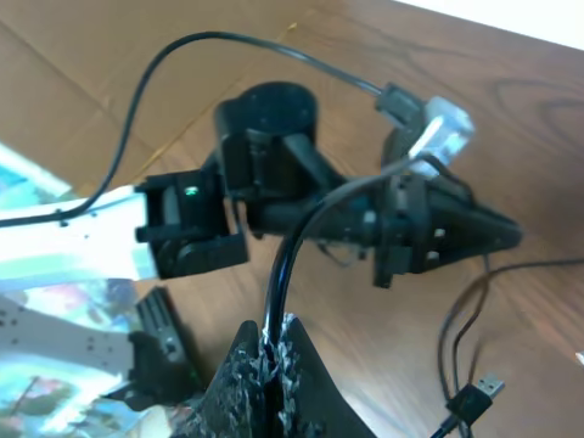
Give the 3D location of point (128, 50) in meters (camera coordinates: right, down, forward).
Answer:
(-0.345, -0.355, 0.800)

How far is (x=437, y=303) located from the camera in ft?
1.69

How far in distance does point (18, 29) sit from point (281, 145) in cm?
72.2

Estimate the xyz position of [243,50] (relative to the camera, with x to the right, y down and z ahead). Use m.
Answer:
(-0.116, -0.403, 0.933)

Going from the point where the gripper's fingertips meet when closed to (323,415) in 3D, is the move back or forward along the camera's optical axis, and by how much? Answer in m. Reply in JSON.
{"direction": "back", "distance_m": 0.038}

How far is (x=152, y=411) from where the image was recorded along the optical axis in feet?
1.72

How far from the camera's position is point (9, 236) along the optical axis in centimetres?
25.7

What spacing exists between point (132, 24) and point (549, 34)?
2.416ft

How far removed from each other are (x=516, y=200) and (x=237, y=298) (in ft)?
1.41

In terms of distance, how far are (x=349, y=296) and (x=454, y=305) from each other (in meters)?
0.14

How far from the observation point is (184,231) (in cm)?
27.6

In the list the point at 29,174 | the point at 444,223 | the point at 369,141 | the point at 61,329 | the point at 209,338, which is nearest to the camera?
the point at 444,223

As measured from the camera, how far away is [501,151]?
57.1 centimetres

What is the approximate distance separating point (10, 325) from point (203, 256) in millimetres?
213

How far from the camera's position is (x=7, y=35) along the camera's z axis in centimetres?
67.7

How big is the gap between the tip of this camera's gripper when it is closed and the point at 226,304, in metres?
0.59

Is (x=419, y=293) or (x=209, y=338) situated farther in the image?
(x=209, y=338)

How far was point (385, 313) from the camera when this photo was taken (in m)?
0.54

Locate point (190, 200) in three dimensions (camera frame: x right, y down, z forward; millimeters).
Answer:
(-75, -14, 286)

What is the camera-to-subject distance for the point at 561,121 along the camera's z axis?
55.4 centimetres

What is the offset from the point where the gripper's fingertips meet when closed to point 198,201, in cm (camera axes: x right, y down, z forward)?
(-6.1, -4.7, 19.3)

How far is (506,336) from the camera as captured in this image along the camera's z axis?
1.521ft

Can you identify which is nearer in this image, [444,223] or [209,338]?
[444,223]

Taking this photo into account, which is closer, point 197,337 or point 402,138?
point 402,138

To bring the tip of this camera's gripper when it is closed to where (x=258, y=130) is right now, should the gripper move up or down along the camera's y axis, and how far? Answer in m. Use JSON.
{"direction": "up", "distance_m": 0.090}

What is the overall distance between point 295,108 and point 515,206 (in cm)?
39.2

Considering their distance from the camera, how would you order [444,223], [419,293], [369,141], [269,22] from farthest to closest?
[269,22], [369,141], [419,293], [444,223]
